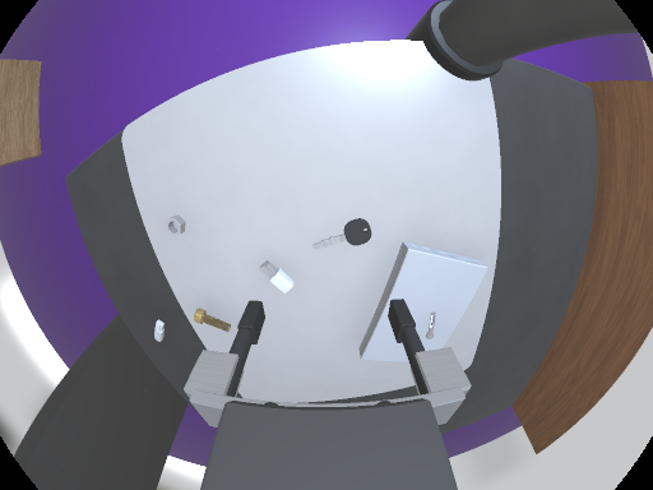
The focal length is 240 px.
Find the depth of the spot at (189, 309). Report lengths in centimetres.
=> 26.1 centimetres
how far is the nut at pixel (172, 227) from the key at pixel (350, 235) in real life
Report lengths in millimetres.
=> 187 millimetres
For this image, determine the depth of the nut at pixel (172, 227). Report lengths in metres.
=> 0.215 metres
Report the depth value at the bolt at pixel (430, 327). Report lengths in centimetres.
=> 23.8 centimetres
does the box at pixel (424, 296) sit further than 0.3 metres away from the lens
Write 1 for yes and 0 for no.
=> 0
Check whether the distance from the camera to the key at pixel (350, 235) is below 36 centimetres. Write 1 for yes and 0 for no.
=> 1
